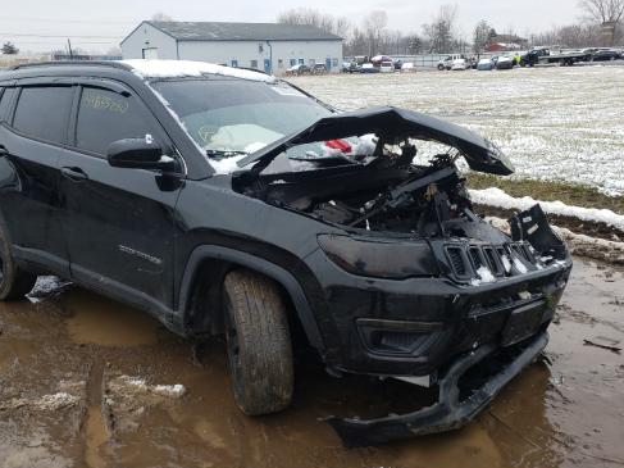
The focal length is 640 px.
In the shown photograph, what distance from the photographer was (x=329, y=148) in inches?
159

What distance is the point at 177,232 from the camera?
3370 millimetres

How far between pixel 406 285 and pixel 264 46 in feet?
265

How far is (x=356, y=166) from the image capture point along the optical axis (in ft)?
12.1

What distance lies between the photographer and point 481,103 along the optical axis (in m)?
23.3

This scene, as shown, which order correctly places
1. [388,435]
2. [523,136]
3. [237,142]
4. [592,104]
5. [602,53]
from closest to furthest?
[388,435]
[237,142]
[523,136]
[592,104]
[602,53]

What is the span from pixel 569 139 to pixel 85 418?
1179cm

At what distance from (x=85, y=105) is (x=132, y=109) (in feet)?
1.70

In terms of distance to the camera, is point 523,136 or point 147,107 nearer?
point 147,107

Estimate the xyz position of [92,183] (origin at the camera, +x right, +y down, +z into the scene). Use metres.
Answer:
(-1.32, -0.30, 3.85)

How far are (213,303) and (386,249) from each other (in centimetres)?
111

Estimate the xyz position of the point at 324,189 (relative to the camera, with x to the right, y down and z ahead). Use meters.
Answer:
(0.07, -0.24, 3.46)

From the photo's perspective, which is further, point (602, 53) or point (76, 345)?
point (602, 53)

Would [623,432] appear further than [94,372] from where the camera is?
No

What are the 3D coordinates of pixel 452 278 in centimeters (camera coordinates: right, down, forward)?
(62, 20, 279)

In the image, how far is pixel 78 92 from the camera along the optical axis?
4.21 m

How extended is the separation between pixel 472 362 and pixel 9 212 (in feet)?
11.4

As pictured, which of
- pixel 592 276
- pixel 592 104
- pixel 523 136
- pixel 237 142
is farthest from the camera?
pixel 592 104

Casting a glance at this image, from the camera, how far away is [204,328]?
3.48 metres

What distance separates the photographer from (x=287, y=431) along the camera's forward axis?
3.22 m

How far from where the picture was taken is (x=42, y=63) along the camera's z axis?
15.7ft

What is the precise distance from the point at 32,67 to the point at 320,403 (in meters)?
3.37

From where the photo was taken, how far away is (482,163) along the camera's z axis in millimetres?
3600
